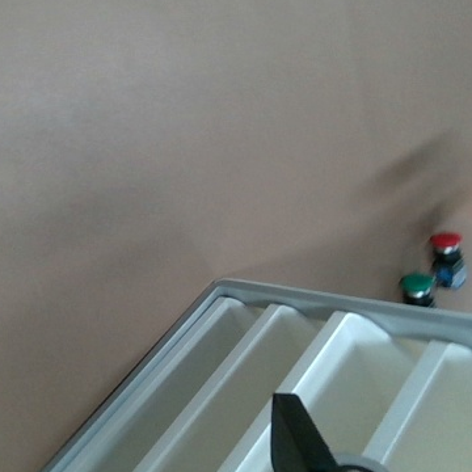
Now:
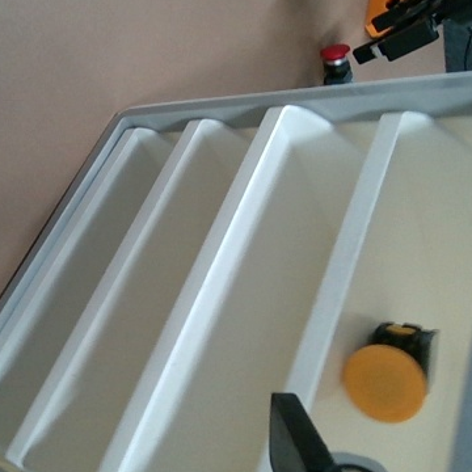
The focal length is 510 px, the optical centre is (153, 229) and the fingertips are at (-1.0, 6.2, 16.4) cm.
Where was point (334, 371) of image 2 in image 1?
out of view
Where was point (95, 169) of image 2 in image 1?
[186, 326]
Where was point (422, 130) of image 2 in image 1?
[467, 361]
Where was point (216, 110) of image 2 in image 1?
[294, 300]
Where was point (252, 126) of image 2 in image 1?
[322, 320]
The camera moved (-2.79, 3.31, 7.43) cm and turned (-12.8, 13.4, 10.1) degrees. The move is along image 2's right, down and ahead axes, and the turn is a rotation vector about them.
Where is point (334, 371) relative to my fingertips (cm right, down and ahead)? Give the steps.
Match in image 1: out of view, so can't triangulate
Depth ≈ 27.8 cm
Right of the camera = (x - centre x) * depth / focal length = (334 - 153) * 27.8 / 510 = 9.9 cm
Down from the camera = (y - centre y) * depth / focal length = (371 - 229) * 27.8 / 510 = 7.7 cm
From the fingertips = (right, down, depth) - fingertips = (9.9, 7.7, 27.8) - (-1.0, 6.2, 16.4) = (10.9, 1.5, 11.4) cm
Is that point where the fingertips would close? no
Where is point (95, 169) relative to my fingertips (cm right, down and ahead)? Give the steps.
Match in image 1: (186, 326)
Lens distortion: small
Corrected for the turn = (186, 326) rotated by (12.8, -13.4, -10.1) degrees = (73, 215)
Disparity in y = 215 - 169 = 46 px
Pixels from centre = 215 - 229 = -14 px
Depth = (focal length * move down - pixels from centre * move ahead) / disparity = (510 * 3.31 - (-14) * 7.43) / 46 = (1688.1 - (-104.02)) / 46 = 1792.12 / 46 = 39.0 cm
Right of the camera = (x - centre x) * depth / focal length = (95 - 153) * 39.0 / 510 = -4.4 cm
Down from the camera = (y - centre y) * depth / focal length = (169 - 229) * 39.0 / 510 = -4.6 cm
From the fingertips = (right, down, depth) - fingertips = (-4.4, -4.6, 39.0) - (-1.0, 6.2, 16.4) = (-3.4, -10.8, 22.6) cm
Is that point where the fingertips would close? no
